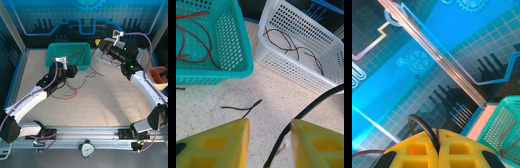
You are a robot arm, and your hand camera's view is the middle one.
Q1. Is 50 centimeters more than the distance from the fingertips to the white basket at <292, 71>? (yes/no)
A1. yes

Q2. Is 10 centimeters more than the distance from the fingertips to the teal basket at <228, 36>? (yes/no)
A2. no

